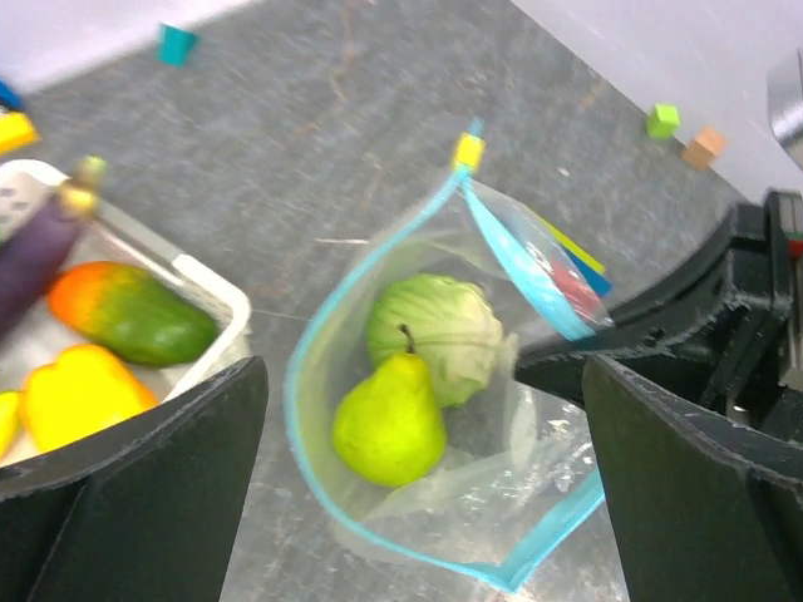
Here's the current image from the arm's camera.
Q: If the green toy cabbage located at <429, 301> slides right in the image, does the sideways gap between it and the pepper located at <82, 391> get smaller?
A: no
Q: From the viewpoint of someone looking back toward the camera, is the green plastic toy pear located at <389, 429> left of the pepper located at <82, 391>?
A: yes
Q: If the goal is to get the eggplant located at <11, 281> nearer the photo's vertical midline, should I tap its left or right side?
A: left
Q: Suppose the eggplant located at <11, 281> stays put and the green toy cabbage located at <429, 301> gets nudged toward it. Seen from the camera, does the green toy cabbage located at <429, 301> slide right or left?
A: left
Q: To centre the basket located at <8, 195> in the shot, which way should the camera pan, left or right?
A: left
